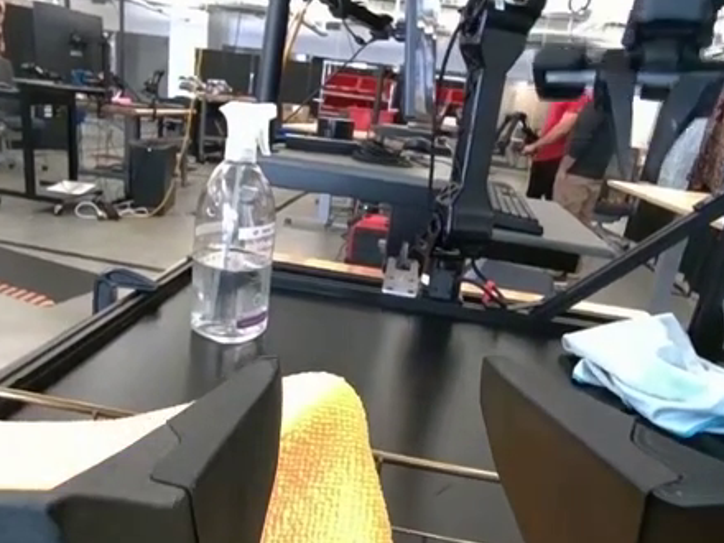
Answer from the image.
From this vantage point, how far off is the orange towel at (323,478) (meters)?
Close to 0.137 m.
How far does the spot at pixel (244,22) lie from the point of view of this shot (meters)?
Approximately 4.818 m.
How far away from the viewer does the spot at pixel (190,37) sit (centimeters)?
The camera is 485.2 cm from the spot at pixel (190,37).
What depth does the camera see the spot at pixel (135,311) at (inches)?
The depth is 24.3 in.
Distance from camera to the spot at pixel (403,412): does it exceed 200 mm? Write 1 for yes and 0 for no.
1
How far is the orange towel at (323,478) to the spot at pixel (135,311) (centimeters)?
54.5 cm or so.
